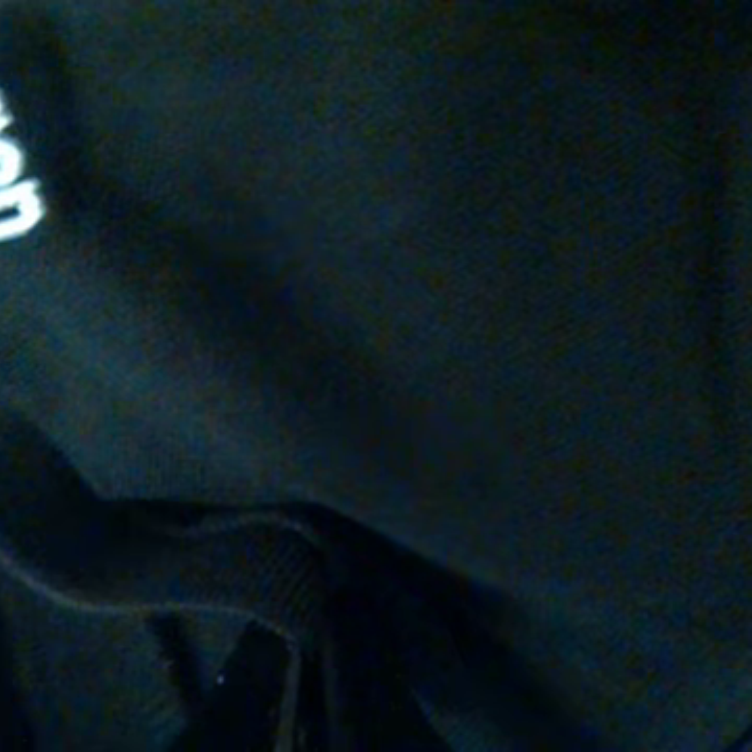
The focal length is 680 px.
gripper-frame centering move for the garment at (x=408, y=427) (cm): 1.5 right, 2.4 up
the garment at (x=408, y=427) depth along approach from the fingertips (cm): 1.4
